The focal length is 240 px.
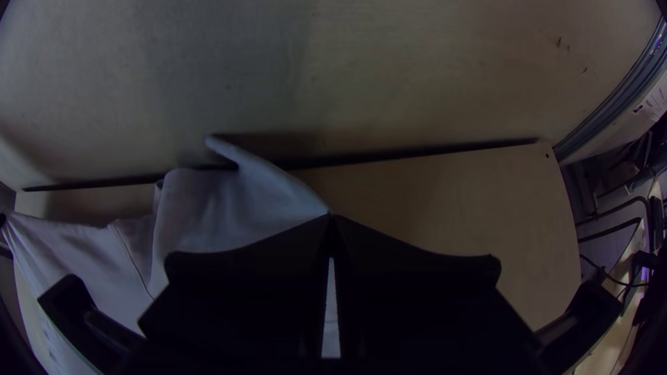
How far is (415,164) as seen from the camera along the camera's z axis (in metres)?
0.208

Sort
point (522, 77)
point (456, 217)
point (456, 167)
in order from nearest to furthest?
point (522, 77)
point (456, 217)
point (456, 167)

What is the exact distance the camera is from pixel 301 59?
121mm

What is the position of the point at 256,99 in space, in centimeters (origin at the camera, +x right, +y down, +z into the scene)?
(-4.8, -3.8, 14.4)

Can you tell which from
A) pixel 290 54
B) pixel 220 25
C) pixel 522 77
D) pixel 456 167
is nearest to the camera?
pixel 220 25

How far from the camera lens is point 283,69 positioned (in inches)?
4.97

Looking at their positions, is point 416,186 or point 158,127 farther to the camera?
point 416,186

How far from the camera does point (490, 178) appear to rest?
0.203 metres

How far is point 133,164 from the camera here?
0.624ft

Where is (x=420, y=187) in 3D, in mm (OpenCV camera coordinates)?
(78, 25, 200)

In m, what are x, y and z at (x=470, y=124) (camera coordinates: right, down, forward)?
(0.129, -0.031, 0.194)

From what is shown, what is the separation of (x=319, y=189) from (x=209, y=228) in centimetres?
9.6

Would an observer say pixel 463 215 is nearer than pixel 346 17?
No

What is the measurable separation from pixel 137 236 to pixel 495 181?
34.7 centimetres

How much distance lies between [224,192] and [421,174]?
16.9 cm

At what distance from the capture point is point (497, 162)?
21.1 cm

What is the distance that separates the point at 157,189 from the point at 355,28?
0.222 m

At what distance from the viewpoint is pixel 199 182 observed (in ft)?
0.567

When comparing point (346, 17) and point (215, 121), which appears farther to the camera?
point (215, 121)

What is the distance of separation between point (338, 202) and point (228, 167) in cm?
9.7

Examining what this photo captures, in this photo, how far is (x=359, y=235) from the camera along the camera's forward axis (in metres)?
0.069

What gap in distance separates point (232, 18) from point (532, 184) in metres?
0.311

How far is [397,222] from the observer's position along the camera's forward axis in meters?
0.186
